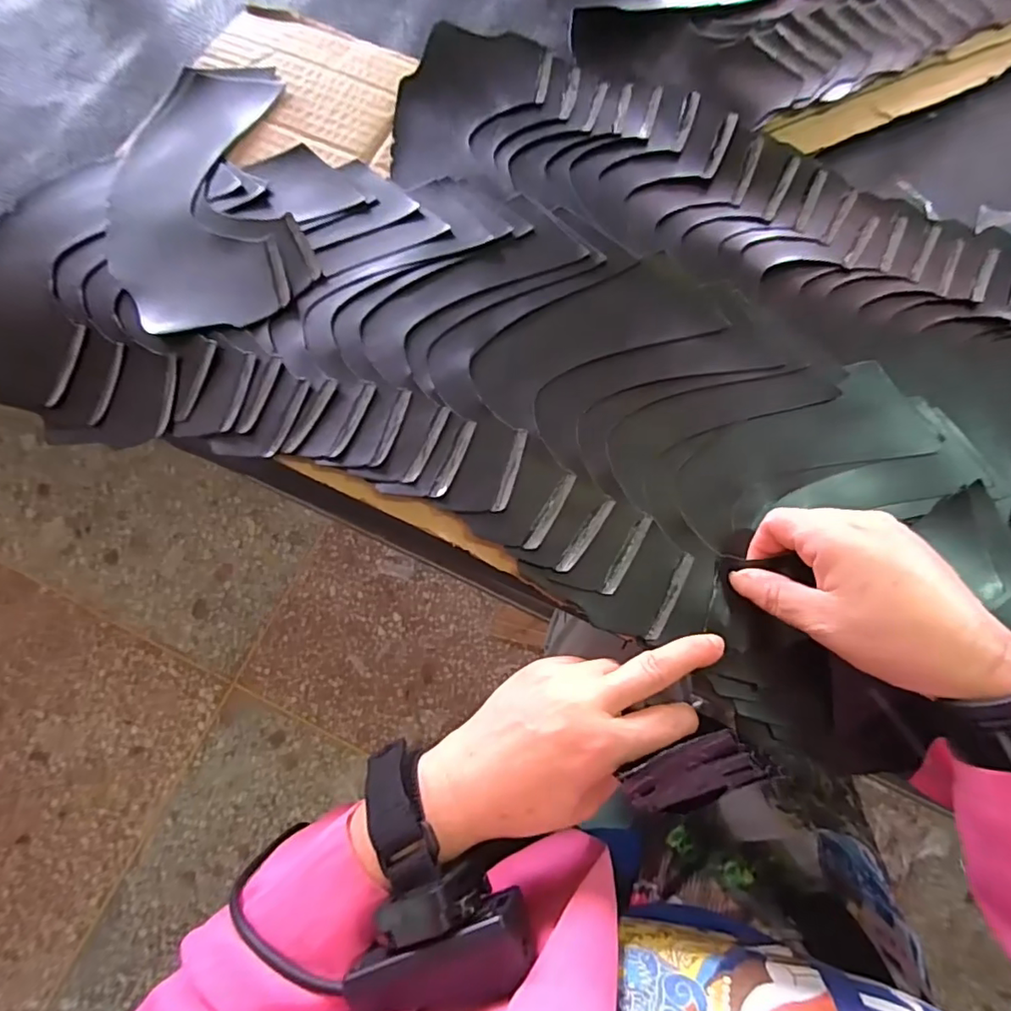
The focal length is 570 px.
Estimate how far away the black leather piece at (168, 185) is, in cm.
34.6
